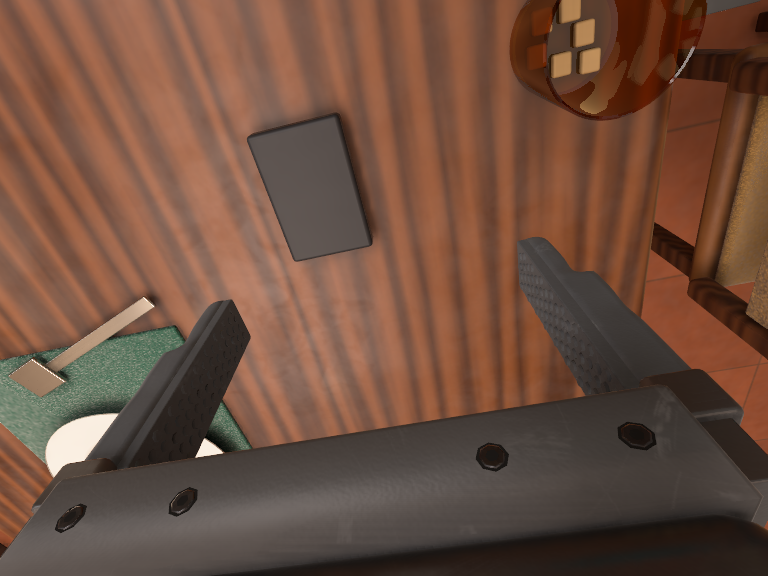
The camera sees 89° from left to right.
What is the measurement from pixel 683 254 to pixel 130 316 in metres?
0.967

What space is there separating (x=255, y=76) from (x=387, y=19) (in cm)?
11.2

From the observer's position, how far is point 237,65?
310 mm

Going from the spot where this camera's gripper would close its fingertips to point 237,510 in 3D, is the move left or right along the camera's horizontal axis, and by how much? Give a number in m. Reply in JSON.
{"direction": "left", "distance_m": 0.019}

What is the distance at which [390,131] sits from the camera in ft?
1.102

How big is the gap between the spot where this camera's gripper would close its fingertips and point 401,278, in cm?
25.8

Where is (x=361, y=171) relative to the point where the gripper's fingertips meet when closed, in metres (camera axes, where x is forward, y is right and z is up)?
(0.199, -0.017, 0.107)

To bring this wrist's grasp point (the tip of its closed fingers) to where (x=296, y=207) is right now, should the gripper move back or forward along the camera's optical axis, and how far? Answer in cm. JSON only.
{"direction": "forward", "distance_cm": 19.7}

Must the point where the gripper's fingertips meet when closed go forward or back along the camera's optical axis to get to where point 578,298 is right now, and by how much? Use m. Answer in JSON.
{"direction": "back", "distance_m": 0.049}

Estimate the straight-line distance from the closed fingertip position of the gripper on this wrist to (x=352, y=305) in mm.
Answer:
276

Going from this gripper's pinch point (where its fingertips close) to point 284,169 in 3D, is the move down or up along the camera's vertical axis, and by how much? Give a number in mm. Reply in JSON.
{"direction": "up", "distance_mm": 103}

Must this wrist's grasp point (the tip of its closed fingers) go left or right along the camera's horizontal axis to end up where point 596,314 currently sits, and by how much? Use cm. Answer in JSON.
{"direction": "right", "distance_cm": 5.7}

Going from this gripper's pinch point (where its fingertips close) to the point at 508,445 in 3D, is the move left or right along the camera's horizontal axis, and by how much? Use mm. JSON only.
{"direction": "right", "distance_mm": 23}

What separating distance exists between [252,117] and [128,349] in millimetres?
307

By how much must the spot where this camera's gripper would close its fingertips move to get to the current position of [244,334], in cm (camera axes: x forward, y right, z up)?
(0.4, -5.3, -1.7)

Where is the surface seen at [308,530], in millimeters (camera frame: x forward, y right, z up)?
(56, -11, -34)

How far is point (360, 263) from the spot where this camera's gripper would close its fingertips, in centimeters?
25.0

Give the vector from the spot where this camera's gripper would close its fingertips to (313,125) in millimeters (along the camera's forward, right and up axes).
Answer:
(162, -53, 133)

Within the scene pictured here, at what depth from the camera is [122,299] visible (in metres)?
0.423

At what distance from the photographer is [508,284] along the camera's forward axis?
416 millimetres
